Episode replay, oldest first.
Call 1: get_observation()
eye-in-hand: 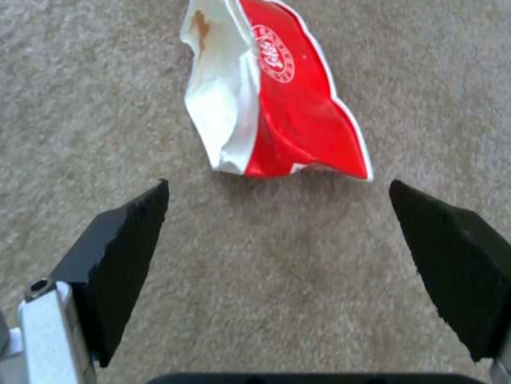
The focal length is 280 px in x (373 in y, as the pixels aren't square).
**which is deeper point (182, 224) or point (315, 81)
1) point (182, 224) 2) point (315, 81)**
2)

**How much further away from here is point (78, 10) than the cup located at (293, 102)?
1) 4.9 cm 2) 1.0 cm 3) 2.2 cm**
1)

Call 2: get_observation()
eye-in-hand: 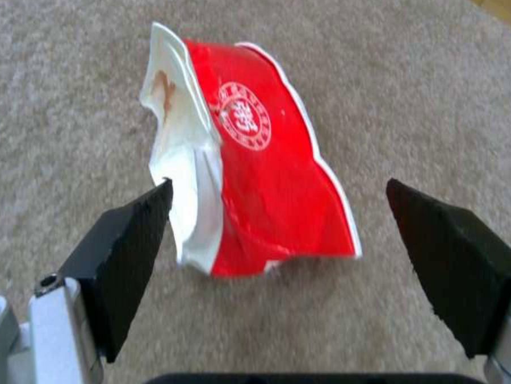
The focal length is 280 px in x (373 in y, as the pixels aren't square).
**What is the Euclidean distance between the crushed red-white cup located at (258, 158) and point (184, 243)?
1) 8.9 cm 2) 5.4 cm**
2)

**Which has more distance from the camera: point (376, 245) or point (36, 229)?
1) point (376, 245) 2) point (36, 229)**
1)

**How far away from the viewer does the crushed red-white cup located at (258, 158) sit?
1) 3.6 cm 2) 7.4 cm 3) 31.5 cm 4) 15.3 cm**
4)

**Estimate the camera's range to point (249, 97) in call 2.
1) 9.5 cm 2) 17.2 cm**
2)

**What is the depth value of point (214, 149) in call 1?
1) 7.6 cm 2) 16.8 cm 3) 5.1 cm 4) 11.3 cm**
2)

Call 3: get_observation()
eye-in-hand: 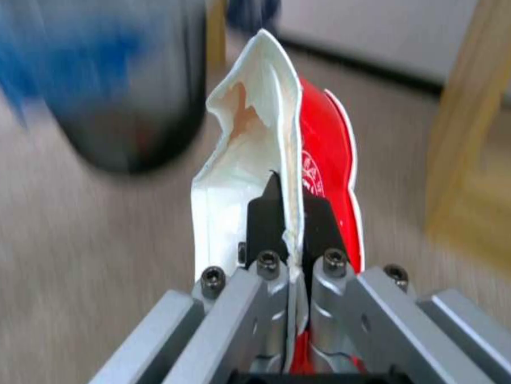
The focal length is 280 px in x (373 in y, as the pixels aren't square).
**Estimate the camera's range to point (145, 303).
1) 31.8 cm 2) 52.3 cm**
1)

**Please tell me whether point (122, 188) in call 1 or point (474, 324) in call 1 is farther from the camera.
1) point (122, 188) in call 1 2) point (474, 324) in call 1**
1)

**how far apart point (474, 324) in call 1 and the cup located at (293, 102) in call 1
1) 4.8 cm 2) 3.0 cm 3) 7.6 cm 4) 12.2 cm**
4)

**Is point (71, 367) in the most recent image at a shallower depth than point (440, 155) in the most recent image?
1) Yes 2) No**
1)

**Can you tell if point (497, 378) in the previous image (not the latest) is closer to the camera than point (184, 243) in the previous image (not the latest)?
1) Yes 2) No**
1)

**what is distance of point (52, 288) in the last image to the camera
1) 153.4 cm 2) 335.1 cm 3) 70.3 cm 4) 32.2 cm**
4)

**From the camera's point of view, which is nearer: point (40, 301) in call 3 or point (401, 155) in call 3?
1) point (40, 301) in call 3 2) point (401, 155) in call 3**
1)

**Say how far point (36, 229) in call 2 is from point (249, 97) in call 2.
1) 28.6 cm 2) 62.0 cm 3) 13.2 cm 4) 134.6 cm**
3)

